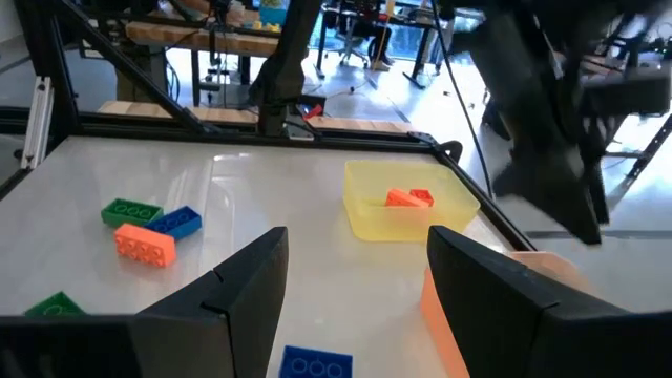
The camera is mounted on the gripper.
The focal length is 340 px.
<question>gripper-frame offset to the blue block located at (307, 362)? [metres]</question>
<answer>It's 0.035 m left, 0.201 m down and 0.134 m forward.</answer>
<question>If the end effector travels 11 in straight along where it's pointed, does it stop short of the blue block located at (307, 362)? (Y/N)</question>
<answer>N</answer>
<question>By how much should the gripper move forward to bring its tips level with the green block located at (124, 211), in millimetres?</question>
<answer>293 mm ahead.</answer>
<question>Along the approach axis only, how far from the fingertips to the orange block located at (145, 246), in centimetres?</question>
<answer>Around 23.5 cm to go.</answer>
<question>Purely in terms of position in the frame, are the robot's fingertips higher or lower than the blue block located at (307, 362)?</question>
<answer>The robot's fingertips are higher in the frame.</answer>
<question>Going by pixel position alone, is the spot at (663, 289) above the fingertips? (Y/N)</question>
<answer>N.</answer>
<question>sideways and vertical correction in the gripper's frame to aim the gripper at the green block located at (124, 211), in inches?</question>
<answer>Move 10.9 in left and 4.9 in down.</answer>
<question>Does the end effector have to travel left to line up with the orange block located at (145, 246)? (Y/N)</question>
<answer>Y</answer>
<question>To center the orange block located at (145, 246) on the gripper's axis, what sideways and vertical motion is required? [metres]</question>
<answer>Shift 0.222 m left and 0.141 m down.</answer>
